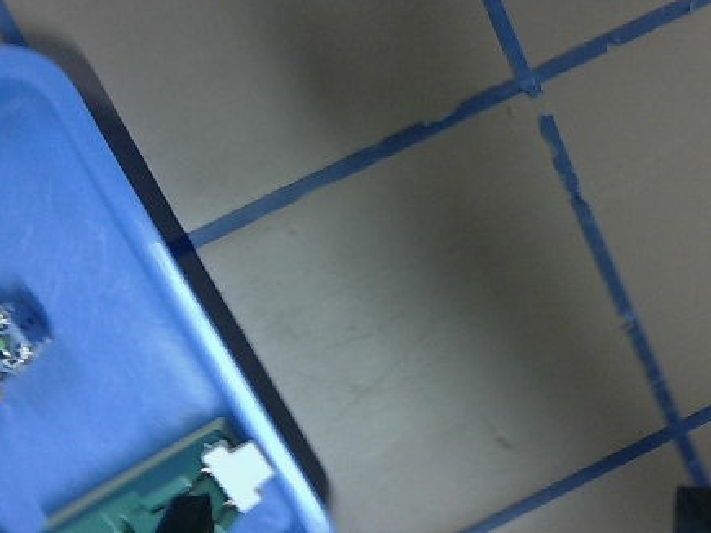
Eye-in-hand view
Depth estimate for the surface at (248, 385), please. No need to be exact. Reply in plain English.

It's 37 cm away.

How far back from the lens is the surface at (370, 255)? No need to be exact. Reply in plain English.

36 cm.

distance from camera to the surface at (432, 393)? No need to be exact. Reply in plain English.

That's 37 cm.

